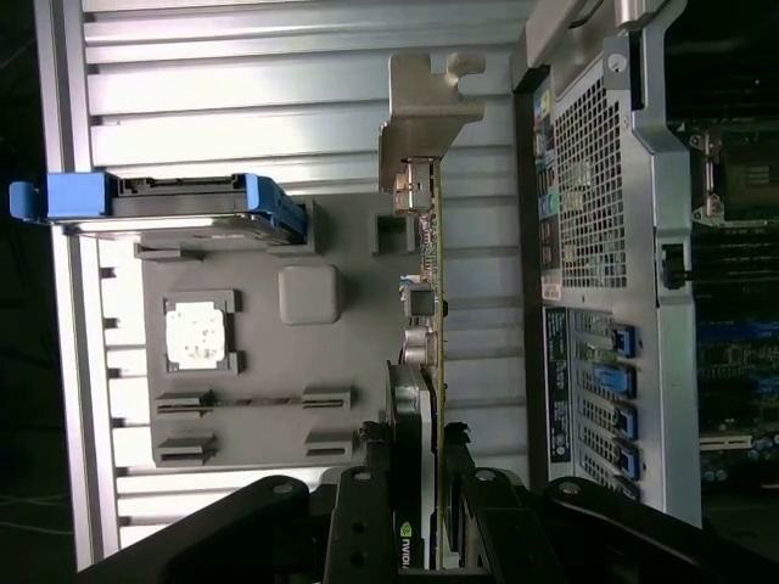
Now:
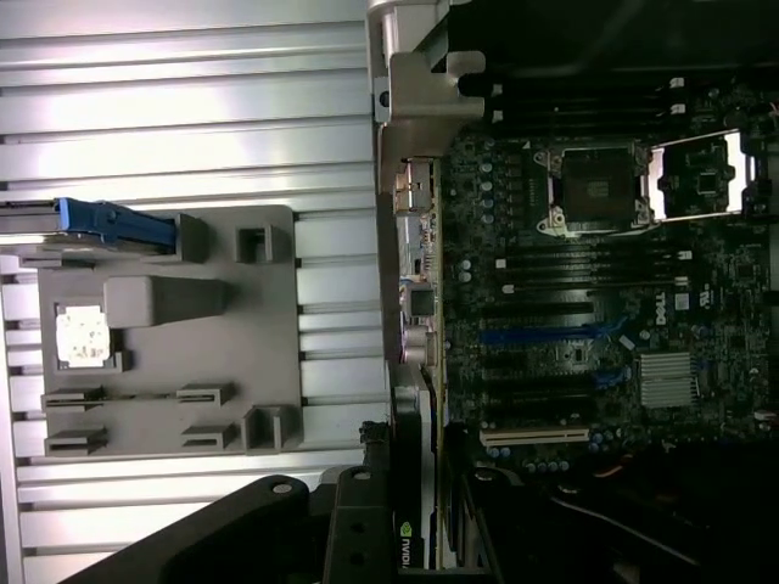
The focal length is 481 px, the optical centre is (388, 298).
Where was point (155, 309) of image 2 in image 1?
[339, 304]
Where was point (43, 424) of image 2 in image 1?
[144, 431]
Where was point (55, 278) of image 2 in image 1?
[161, 271]
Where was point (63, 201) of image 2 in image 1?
[251, 176]
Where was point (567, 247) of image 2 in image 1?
[724, 238]
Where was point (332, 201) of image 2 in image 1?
[464, 188]
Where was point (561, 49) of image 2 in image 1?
[743, 17]
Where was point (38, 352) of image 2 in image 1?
[139, 352]
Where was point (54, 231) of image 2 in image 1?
[230, 212]
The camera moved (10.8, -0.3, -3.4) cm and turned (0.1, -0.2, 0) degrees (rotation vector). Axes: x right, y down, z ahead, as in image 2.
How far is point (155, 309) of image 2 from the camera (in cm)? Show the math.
Match in image 1: (339, 304)
Lens distortion: small
With the camera's turn undone = (339, 304) rotated by (-0.1, 0.2, 0) degrees = (341, 305)
Disparity in x = 341 - 155 = 186 px
Pixels from centre = 341 - 388 = -47 px
Depth = (focal length * move right - pixels from centre * move ahead) / disparity = (481 * 10.8 - (-47) * (-3.4)) / 186 = (5194.8 - 159.8) / 186 = 5035 / 186 = 27.1 cm
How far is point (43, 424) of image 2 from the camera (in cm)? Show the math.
Match in image 1: (144, 431)
Lens distortion: small
With the camera's turn undone = (144, 431) rotated by (-0.1, 0.2, 0) degrees = (146, 432)
Disparity in x = 146 - 43 = 103 px
Pixels from centre = 146 - 388 = -242 px
Depth = (focal length * move right - pixels from centre * move ahead) / disparity = (481 * 10.8 - (-242) * (-3.4)) / 103 = (5194.8 - 822.8) / 103 = 4372 / 103 = 42.4 cm
